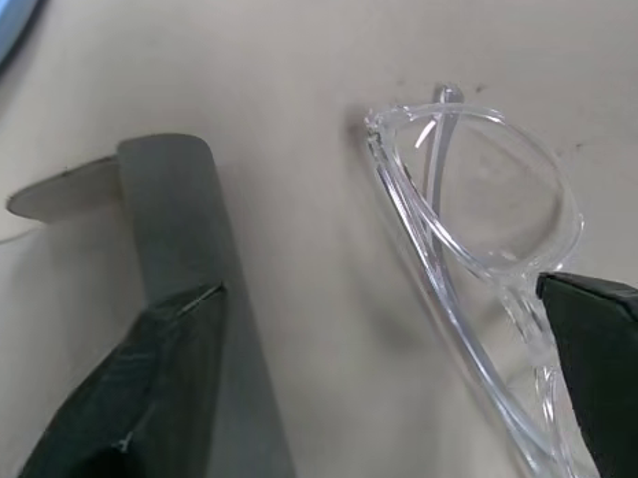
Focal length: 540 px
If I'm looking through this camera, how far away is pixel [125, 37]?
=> Looks like 18 cm.
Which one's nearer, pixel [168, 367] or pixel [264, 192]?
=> Pixel [168, 367], I think.
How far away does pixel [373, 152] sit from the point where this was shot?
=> 16 cm or so.
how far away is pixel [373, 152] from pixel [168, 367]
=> Estimated: 11 cm.
